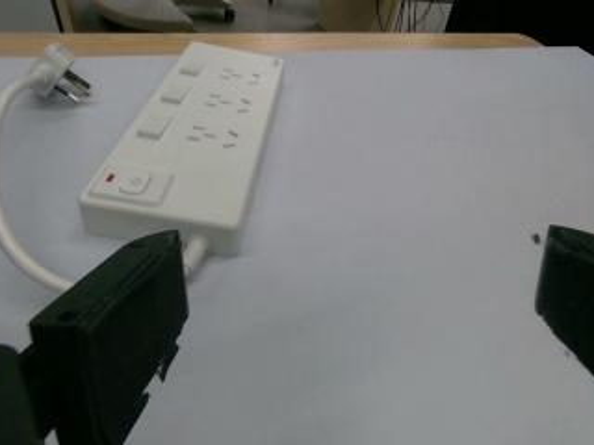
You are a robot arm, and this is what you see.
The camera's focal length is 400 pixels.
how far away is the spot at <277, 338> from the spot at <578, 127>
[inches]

16.5 in

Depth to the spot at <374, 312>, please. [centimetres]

22.4 cm

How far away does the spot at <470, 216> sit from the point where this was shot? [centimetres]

29.3 cm

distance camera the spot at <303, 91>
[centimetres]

38.1 cm

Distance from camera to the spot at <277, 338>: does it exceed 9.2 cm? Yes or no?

yes

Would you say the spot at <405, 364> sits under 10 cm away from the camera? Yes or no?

no

